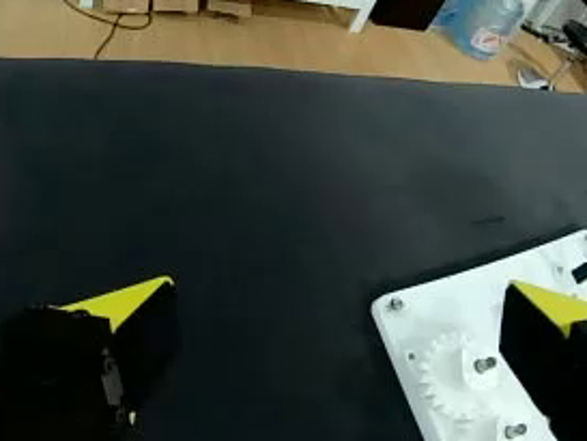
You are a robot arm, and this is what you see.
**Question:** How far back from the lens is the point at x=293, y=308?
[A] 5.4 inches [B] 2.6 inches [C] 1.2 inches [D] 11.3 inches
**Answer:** [D] 11.3 inches

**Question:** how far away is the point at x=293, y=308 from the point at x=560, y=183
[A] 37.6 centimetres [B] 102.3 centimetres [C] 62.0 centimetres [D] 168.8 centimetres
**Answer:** [A] 37.6 centimetres

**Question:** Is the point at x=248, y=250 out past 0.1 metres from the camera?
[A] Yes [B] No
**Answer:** [A] Yes

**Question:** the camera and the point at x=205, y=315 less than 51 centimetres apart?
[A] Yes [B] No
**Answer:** [A] Yes

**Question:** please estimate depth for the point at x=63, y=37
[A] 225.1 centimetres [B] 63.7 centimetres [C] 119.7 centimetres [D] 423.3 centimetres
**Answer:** [C] 119.7 centimetres

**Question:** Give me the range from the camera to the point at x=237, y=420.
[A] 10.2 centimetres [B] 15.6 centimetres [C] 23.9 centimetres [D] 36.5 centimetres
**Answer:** [C] 23.9 centimetres

